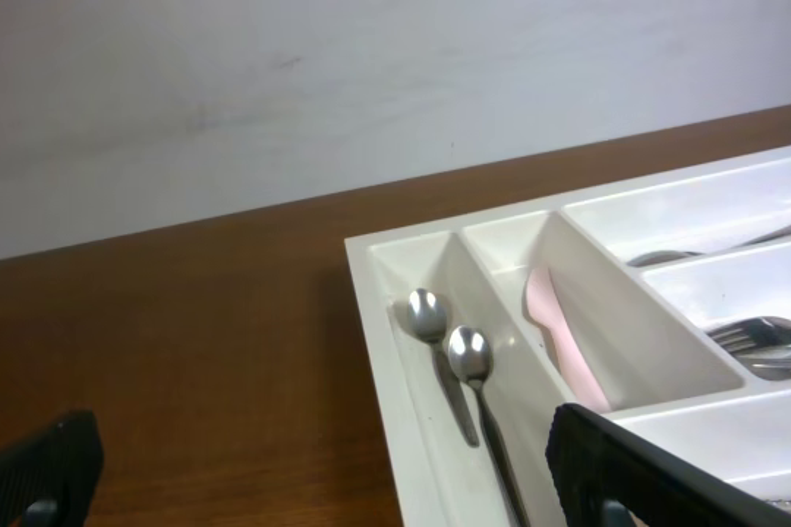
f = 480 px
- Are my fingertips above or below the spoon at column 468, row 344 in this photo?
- In the photo, the fingertips are below the spoon at column 468, row 344.
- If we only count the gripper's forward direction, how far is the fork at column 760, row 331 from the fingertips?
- Looking down the gripper's axis, the fingertips are behind the fork at column 760, row 331 by 17 cm.
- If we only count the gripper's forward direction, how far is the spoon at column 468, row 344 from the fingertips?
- Looking down the gripper's axis, the fingertips are behind the spoon at column 468, row 344 by 19 cm.
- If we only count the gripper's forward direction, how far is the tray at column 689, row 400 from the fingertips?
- Looking down the gripper's axis, the fingertips are behind the tray at column 689, row 400 by 10 cm.
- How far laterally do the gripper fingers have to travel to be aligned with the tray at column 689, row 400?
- The left/right gap between the gripper fingers and the tray at column 689, row 400 measures 17 cm to the right.
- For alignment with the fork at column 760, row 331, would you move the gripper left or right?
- The fork at column 760, row 331 is positioned to the gripper's right.
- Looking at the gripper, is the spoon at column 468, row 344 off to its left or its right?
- In the photo, the spoon at column 468, row 344 is found to the right of the gripper.
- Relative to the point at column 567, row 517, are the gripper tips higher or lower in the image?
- The gripper tips are higher in the image.
